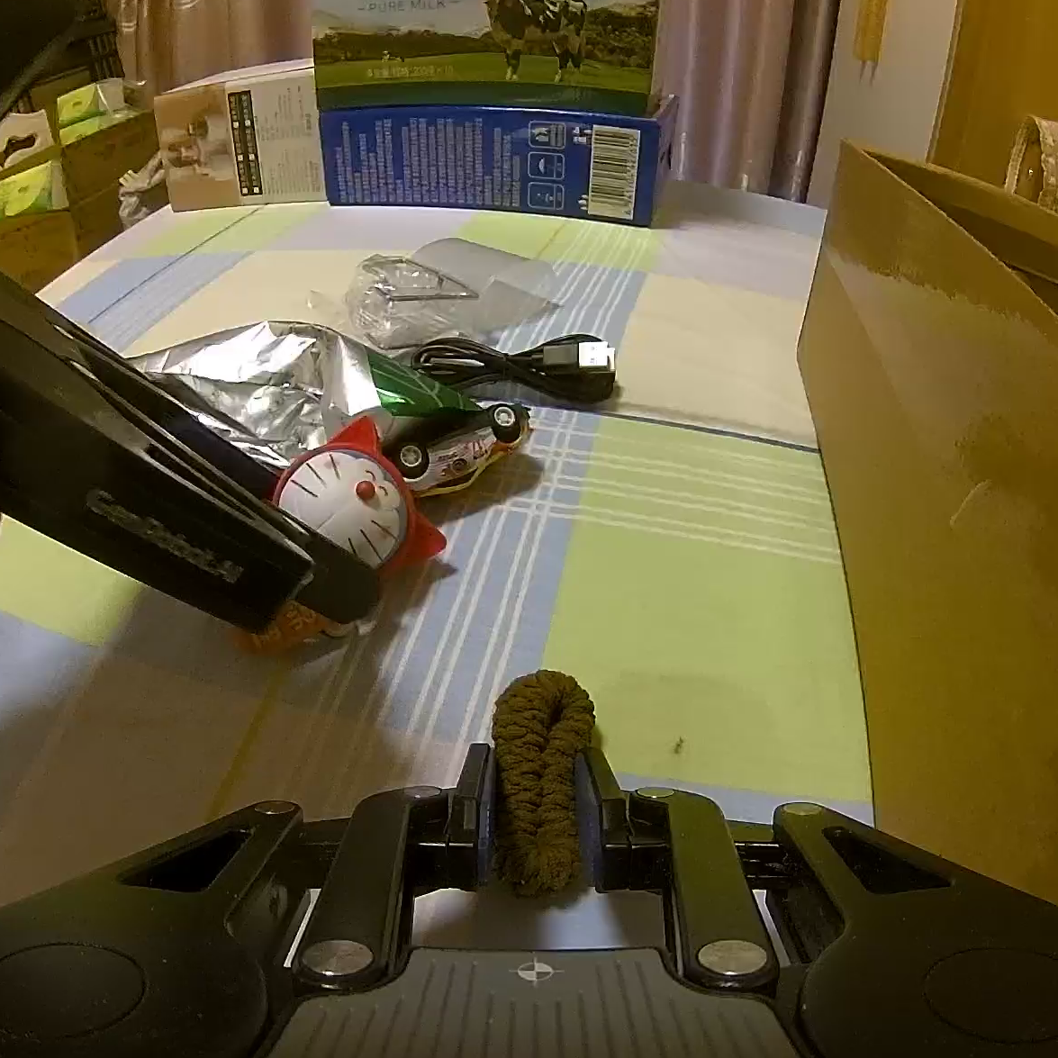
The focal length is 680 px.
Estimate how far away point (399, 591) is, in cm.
21.6
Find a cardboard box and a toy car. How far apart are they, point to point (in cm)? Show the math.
Cardboard box: at (578, 164), depth ≈ 42.7 cm
Toy car: at (438, 456), depth ≈ 22.5 cm
Gap across the image ≈ 28.7 cm
Depth gap = 42.7 - 22.5 = 20.2 cm
Distance = √(gap across the image² + depth gap²) = √(28.7² + 20.2²) = 35.1 cm
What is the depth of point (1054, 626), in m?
0.093
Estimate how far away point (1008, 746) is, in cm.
10.2
